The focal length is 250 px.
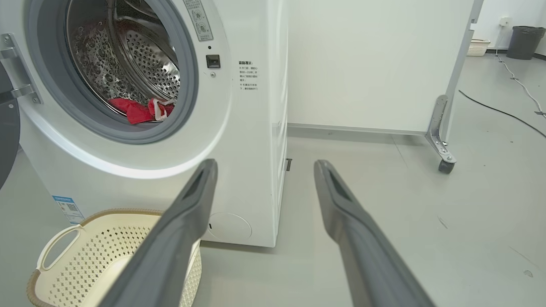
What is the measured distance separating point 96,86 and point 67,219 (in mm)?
376

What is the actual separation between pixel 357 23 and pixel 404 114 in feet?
1.286

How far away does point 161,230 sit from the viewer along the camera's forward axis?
0.223 feet

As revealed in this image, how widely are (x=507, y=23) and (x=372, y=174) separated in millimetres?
2705

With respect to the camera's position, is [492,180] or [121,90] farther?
[492,180]

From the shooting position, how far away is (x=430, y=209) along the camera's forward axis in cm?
75.7

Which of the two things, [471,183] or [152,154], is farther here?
[471,183]

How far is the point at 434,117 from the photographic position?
3.129 feet

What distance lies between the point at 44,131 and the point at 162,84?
37.9 cm

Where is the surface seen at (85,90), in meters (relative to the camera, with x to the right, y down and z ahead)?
(-0.398, -0.134, 0.488)

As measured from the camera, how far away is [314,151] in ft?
3.342

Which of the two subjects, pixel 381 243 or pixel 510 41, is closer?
pixel 381 243

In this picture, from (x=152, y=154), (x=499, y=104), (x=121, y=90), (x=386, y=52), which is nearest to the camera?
(x=152, y=154)

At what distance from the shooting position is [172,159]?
0.493 meters

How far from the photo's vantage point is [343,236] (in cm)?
7.8

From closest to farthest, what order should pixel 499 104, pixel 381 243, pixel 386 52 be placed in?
1. pixel 381 243
2. pixel 386 52
3. pixel 499 104

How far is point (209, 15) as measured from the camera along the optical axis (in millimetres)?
341

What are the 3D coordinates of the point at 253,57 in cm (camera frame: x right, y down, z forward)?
(-2.8, -13.9, 35.2)

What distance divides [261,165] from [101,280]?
453 millimetres

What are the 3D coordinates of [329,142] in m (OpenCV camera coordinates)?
(0.239, -0.048, 1.078)

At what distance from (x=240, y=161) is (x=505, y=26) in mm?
3210

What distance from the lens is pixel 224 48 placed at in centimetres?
36.2

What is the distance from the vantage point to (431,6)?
749 millimetres
